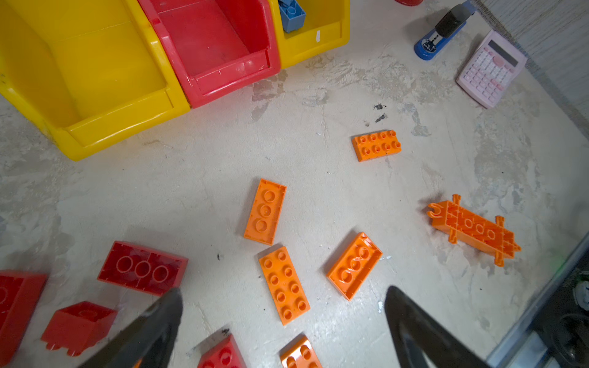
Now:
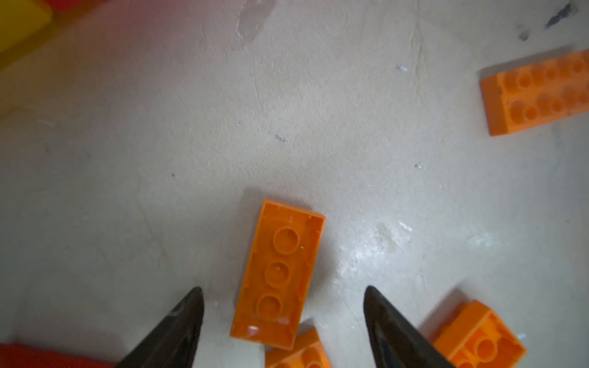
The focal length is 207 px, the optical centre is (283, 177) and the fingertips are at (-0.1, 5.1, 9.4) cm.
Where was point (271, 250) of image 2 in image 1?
[263, 199]
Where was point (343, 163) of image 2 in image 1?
[295, 169]
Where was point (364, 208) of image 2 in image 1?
[305, 189]
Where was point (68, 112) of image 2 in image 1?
[177, 143]
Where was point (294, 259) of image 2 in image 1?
[273, 204]
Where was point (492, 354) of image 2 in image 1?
[368, 256]
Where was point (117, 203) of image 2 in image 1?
[193, 181]
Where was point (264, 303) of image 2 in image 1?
[259, 223]
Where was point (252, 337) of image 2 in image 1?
[253, 238]
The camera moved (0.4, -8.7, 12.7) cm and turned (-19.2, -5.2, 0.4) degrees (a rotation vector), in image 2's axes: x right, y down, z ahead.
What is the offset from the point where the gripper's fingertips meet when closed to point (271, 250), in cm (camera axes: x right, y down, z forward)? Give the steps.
In image 1: (263, 199)
Lens distortion: small
With the camera's turn undone = (263, 199) rotated by (19.2, 5.2, -0.4) degrees = (282, 129)
Parallax in y = 129 − 250 = -121 px
Pixels from centre = 129 − 177 = -48 px
Depth = (focal length × move down − pixels from centre × move ahead) ÷ parallax = (207 × (-8.7) − (-48) × 12.7) ÷ (-121) = (-1800.9 − (-609.6)) ÷ (-121) = -1191.3 ÷ (-121) = 9.8 cm
Right of the camera ≈ -0.5 cm
Down from the camera ≈ 3.2 cm
Offset = (right, down, depth) − fingertips = (-0.5, 3.2, 9.8) − (-0.1, 5.1, 9.4) = (-0.4, -1.9, 0.4) cm
Is that point where the fingertips would close? maybe
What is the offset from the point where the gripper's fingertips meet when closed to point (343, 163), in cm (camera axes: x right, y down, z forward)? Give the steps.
In image 1: (295, 169)
Lens distortion: small
With the camera's turn undone = (295, 169) rotated by (19.2, 5.2, -0.4) degrees = (315, 95)
Parallax in y = 95 − 163 = -68 px
Pixels from centre = 95 − 177 = -82 px
Depth = (focal length × move down − pixels from centre × move ahead) ÷ parallax = (207 × (-8.7) − (-82) × 12.7) ÷ (-68) = (-1800.9 − (-1041.4)) ÷ (-68) = -759.5 ÷ (-68) = 11.2 cm
Right of the camera = (x − centre x) × depth ÷ focal length = (343 − 283) × 11.2 ÷ 207 = 3.2 cm
Down from the camera = (y − centre y) × depth ÷ focal length = (163 − 177) × 11.2 ÷ 207 = -0.8 cm
Offset = (right, down, depth) − fingertips = (3.2, -0.8, 11.2) − (-0.1, 5.1, 9.4) = (3.3, -5.9, 1.8) cm
Is that point where the fingertips would close? no
